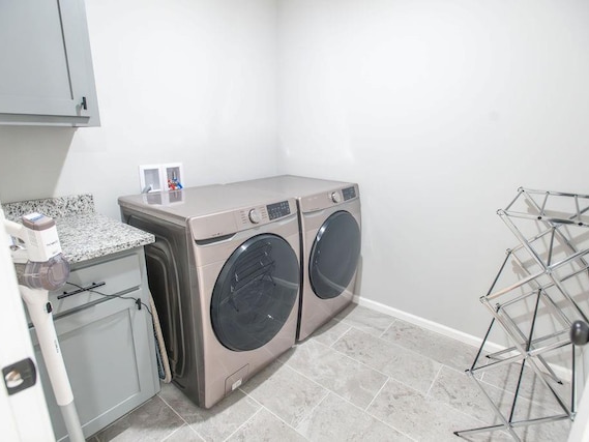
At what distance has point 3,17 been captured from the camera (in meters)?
1.03

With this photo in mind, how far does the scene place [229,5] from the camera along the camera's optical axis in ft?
6.79

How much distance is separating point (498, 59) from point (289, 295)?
63.4 inches

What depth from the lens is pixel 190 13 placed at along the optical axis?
1.87 metres

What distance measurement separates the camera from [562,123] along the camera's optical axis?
151 centimetres

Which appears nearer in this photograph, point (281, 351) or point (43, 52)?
point (43, 52)

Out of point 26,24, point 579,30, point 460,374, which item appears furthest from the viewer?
point 460,374

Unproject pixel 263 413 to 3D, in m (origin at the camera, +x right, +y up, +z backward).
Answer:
(-0.15, -0.91, -1.49)

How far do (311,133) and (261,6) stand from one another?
0.96 m

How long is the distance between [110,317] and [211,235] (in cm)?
51

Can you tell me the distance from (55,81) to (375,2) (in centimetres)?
177

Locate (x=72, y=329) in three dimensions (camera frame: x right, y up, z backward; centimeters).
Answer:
(-81, -40, -113)

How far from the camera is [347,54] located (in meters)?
2.10

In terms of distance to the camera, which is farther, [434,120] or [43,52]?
[434,120]

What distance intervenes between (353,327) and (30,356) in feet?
6.33

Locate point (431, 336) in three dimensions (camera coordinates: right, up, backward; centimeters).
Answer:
(89, -75, -206)

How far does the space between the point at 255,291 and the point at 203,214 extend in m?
0.45

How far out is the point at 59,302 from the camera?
3.53 ft

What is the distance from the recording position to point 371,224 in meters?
2.24

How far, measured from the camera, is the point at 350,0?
6.60 ft

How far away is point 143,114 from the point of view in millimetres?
1754

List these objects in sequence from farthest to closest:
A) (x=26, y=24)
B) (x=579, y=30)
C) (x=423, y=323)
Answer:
1. (x=423, y=323)
2. (x=579, y=30)
3. (x=26, y=24)
